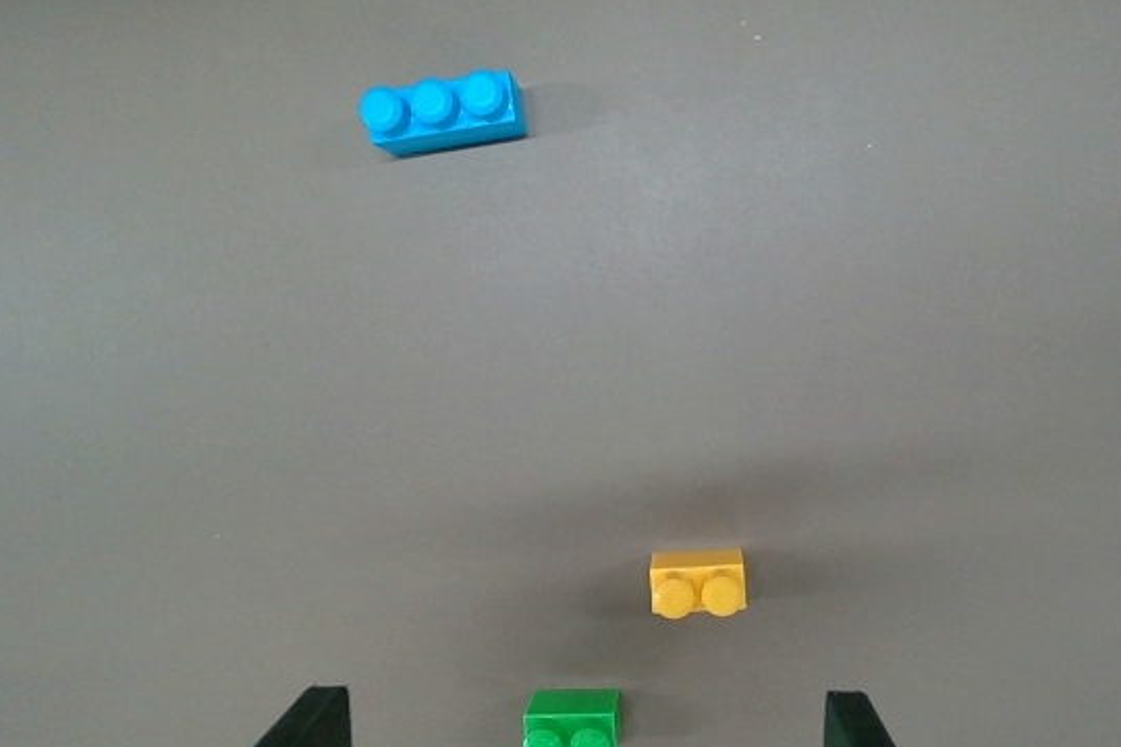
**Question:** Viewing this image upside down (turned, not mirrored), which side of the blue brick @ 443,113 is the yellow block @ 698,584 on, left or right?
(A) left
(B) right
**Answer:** A

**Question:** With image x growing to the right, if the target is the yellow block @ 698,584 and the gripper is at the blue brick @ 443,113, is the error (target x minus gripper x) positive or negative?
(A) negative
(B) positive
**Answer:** B

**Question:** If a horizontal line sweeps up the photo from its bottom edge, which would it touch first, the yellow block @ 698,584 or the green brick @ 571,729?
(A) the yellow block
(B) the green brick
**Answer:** B

